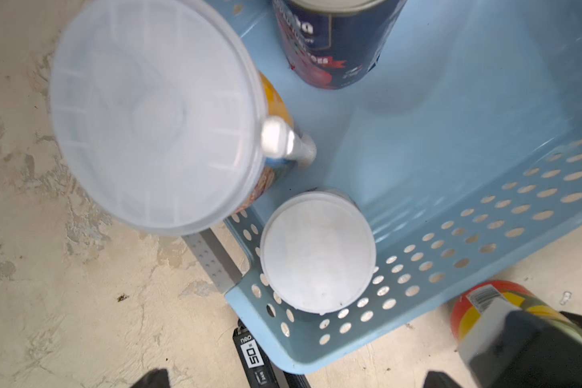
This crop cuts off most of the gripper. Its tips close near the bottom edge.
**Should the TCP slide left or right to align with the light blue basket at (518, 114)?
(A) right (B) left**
(A) right

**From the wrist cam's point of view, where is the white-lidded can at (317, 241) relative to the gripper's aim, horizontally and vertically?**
0.4 in to the right / 0.7 in up

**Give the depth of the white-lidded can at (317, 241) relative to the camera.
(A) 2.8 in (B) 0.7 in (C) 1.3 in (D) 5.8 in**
(D) 5.8 in

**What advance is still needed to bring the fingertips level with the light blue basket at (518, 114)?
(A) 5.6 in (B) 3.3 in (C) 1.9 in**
(A) 5.6 in

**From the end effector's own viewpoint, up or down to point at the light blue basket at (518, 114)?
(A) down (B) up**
(B) up

